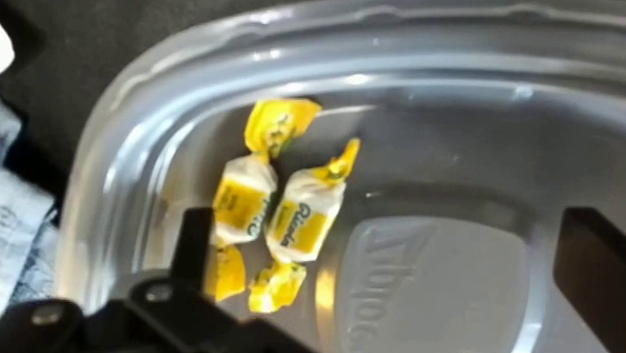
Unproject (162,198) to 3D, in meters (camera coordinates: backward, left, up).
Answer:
(-0.173, 0.042, -0.006)

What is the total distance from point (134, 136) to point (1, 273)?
0.180 ft

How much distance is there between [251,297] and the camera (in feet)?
0.584

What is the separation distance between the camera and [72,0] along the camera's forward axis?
16.3 cm

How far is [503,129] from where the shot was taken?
6.48 inches

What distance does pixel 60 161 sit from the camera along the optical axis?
7.04 inches

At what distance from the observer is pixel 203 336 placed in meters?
0.097

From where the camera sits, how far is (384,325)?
186 mm

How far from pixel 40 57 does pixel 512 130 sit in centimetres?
12.7

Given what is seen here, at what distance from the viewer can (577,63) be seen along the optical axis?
0.489 ft

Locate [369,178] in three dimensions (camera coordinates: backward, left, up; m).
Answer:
(-0.172, -0.015, 0.000)

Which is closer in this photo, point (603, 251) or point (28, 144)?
point (603, 251)

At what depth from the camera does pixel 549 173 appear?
0.168 metres

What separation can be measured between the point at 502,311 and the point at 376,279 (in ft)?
0.119

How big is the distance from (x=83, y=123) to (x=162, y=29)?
0.119 feet

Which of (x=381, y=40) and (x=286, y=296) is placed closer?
(x=381, y=40)

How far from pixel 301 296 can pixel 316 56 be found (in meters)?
0.071

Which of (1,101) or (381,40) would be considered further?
(1,101)

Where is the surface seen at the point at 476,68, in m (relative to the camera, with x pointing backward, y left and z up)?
(-0.153, -0.038, 0.026)

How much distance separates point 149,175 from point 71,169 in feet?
0.093

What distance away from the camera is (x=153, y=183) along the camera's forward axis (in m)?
0.170
